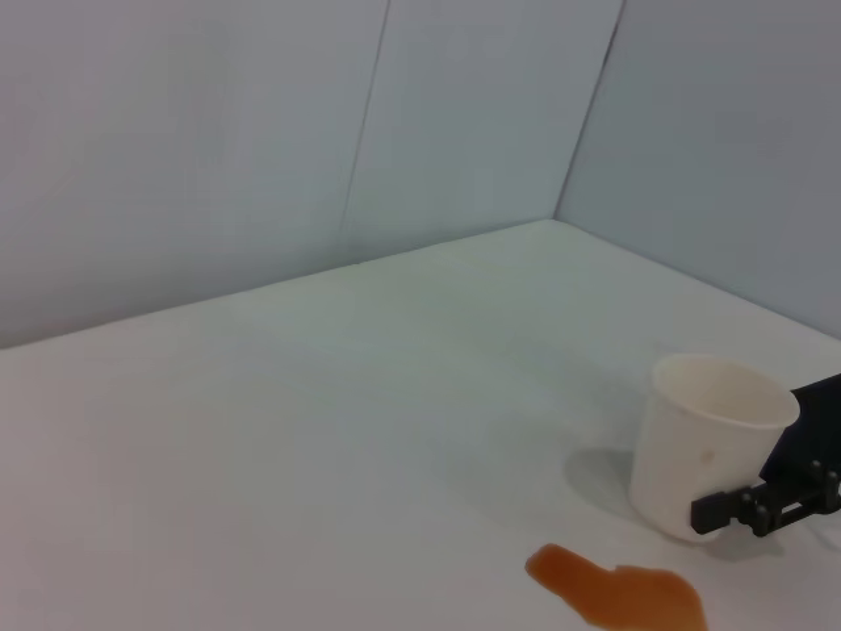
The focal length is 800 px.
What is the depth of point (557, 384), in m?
0.55
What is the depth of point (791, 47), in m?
0.77
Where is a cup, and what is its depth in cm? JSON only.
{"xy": [716, 420], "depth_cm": 38.5}
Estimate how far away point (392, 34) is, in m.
0.59
